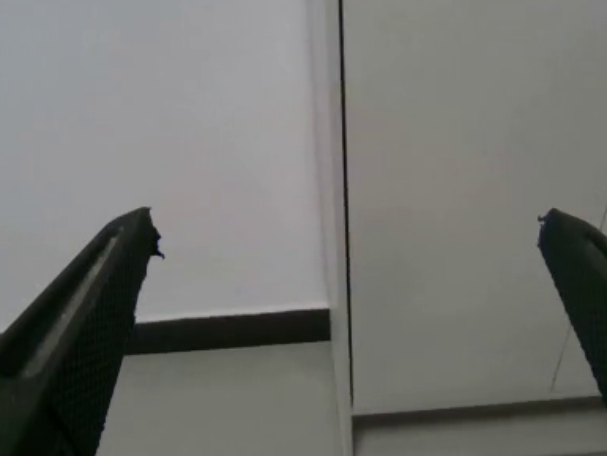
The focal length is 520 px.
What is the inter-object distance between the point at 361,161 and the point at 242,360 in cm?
50.3

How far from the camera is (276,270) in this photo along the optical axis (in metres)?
0.776

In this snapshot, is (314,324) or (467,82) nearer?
(467,82)

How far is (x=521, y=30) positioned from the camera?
0.366 metres

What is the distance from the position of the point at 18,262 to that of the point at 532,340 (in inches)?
27.57

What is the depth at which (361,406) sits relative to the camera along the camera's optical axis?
1.892ft

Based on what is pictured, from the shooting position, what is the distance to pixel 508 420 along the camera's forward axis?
0.692 meters

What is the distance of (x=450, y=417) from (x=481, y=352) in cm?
19.9

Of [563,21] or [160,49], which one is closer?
[563,21]

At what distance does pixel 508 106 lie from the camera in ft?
1.299

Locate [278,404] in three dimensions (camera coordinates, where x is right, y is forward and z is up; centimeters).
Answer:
(-3.8, 75.2, -26.3)

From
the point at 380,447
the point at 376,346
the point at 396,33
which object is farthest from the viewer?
the point at 380,447

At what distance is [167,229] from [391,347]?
14.37 inches

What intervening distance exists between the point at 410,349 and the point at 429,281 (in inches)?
3.59

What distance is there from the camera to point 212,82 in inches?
24.91

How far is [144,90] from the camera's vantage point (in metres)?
0.635

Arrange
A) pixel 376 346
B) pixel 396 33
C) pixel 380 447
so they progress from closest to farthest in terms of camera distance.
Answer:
pixel 396 33 < pixel 376 346 < pixel 380 447

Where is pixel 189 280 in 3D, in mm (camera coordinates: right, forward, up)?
(-173, 776, -79)

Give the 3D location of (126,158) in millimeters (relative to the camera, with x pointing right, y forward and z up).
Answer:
(-233, 677, 91)

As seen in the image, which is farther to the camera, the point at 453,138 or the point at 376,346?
the point at 376,346

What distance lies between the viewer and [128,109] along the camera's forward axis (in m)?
0.646

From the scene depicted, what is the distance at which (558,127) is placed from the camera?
0.408 m

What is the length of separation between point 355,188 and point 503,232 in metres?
0.148
